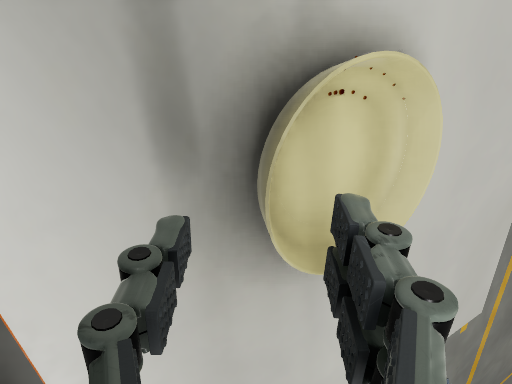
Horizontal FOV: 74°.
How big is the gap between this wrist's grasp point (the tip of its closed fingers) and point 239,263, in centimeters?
10.3

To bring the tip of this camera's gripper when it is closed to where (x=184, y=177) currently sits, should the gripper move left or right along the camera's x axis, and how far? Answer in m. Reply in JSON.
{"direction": "left", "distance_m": 0.042}

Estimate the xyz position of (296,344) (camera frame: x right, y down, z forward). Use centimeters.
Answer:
(3.8, 14.3, 32.0)

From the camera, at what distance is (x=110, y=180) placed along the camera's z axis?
0.574 feet

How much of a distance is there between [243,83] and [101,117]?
0.077 m

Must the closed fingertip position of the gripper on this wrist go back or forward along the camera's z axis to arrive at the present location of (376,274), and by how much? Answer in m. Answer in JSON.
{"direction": "back", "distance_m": 0.050}

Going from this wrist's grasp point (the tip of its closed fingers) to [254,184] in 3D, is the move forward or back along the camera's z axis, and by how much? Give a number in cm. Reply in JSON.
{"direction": "forward", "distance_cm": 7.8}

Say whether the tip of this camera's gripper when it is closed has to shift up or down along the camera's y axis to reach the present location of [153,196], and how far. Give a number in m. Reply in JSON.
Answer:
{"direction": "up", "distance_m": 0.020}

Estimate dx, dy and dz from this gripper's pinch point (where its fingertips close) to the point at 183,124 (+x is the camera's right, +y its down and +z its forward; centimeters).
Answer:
(-4.0, -5.9, 3.9)

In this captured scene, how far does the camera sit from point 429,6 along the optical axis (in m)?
0.237

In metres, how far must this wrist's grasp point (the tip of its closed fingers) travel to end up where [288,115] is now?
0.075

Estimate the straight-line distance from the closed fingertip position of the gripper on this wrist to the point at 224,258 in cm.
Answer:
9.6

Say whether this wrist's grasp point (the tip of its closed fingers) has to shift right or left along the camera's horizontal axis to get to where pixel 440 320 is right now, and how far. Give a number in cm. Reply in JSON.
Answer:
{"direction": "right", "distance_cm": 4.2}

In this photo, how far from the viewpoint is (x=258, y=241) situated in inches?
9.59

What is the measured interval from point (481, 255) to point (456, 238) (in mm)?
94

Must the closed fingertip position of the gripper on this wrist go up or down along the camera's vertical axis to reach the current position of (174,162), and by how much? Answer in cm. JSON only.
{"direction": "up", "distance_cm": 3.9}

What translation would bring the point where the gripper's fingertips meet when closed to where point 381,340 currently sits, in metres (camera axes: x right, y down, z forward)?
(0.038, 0.024, -0.037)

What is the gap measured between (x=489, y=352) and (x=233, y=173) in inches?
177.62

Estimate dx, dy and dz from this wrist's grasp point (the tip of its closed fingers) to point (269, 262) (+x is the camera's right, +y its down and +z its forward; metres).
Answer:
(0.009, 0.031, 0.114)

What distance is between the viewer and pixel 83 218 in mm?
176
